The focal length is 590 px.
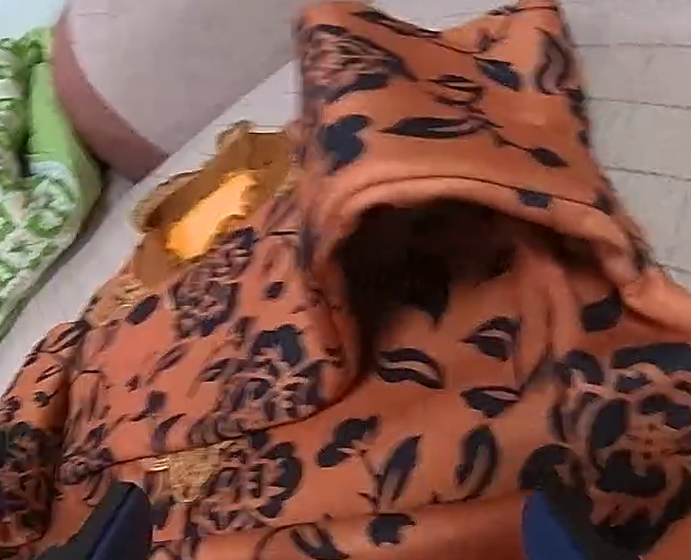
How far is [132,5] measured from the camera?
0.507 m

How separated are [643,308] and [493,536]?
7.4 centimetres

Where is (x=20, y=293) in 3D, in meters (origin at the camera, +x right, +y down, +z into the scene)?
(-0.359, 0.010, 0.575)

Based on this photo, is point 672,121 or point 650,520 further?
point 672,121

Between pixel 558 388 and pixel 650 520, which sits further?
pixel 558 388

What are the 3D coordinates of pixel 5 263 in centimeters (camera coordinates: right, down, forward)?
(-35.8, -2.3, 54.2)

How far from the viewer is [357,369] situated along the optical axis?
0.668 feet

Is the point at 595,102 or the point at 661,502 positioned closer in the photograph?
the point at 661,502

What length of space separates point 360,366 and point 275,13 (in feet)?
1.289

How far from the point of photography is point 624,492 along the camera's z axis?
0.423ft

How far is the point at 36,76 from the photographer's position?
2.195 ft

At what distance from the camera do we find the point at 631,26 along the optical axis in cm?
23.2

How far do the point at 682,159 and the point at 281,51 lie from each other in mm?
406

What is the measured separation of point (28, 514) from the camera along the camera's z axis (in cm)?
30.4

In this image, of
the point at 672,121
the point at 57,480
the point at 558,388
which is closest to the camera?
the point at 558,388

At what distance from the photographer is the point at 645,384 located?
0.137m

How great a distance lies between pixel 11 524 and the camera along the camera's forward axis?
29.4 cm

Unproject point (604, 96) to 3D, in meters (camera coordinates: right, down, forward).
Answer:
(0.109, -0.079, 0.221)

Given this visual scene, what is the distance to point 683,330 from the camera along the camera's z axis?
138mm

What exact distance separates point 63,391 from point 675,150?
38.1 cm

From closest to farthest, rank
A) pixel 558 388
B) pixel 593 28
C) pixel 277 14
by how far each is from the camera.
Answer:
1. pixel 558 388
2. pixel 593 28
3. pixel 277 14

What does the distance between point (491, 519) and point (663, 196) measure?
4.78 inches

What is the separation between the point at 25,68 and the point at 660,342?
806 millimetres
